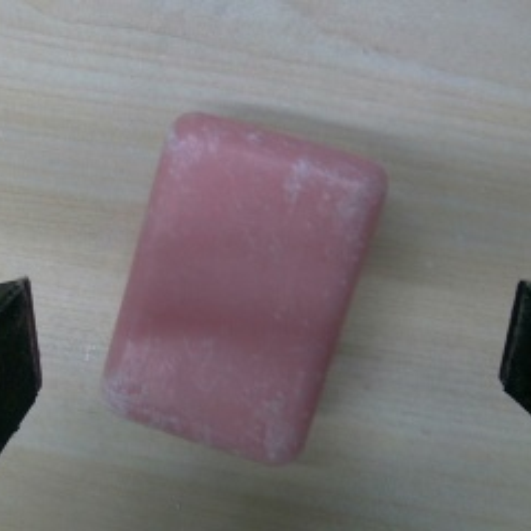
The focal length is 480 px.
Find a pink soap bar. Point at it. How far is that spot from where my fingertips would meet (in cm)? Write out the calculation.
Where the fingertips would meet: at (265, 293), depth ≈ 11.2 cm
Pink soap bar: at (264, 202), depth ≈ 10.7 cm
Forward = object depth - fingertip depth = 10.7 - 11.2 = -0.5 cm
Right of the fingertips ≈ -0.1 cm
Down from the fingertips ≈ -2.0 cm
Total distance = √(forward² + right² + down²) = √((-0.5)² + (-0.1)² + (-2.0)²) = 2.1 cm
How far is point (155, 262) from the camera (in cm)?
11.2
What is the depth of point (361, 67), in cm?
13.0
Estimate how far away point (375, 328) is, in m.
0.14
